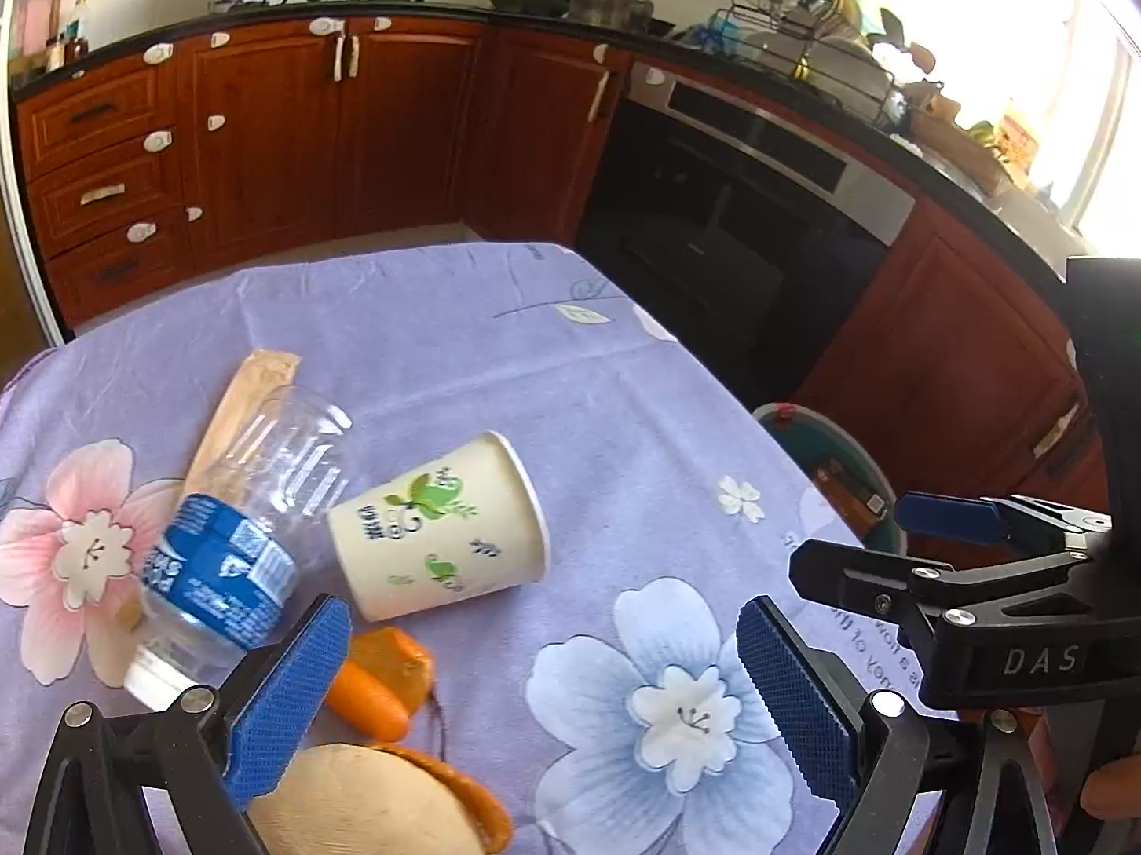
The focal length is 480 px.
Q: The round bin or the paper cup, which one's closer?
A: the paper cup
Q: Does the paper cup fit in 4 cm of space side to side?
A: no
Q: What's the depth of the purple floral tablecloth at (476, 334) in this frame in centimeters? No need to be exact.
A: 35 cm
